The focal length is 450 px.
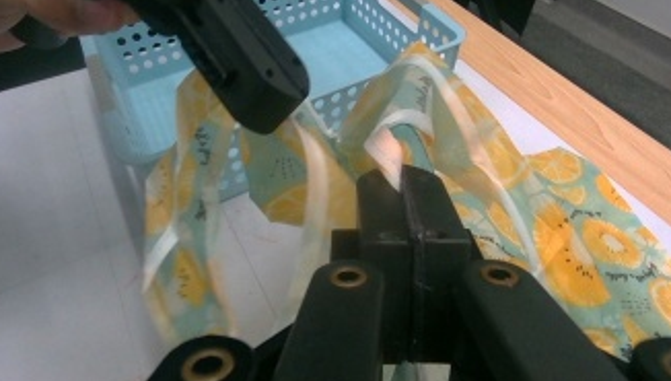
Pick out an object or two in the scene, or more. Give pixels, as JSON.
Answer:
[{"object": "bag", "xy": [414, 139]}]

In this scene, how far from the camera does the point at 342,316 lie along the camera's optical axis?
0.202 ft

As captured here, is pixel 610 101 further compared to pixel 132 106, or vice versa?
pixel 610 101

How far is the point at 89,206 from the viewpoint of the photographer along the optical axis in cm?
38.5

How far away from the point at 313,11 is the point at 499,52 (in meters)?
0.23

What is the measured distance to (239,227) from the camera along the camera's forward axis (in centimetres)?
36.5

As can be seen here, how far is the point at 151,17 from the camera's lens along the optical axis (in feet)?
0.43

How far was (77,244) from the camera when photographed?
1.189 ft

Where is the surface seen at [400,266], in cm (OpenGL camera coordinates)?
(1.2, -1.4, -8.0)

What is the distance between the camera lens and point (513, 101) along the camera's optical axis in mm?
441

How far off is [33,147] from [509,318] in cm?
48.7

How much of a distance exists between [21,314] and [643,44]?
1.85 metres

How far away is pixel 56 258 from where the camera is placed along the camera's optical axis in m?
0.35

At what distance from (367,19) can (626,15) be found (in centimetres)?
149.1

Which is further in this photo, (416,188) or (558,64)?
(558,64)

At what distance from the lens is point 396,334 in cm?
7.9

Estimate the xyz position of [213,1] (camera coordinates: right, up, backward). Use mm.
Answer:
(-35, 54, -127)

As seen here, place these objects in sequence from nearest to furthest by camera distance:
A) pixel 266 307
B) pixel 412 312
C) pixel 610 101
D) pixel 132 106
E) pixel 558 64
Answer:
1. pixel 412 312
2. pixel 266 307
3. pixel 132 106
4. pixel 610 101
5. pixel 558 64
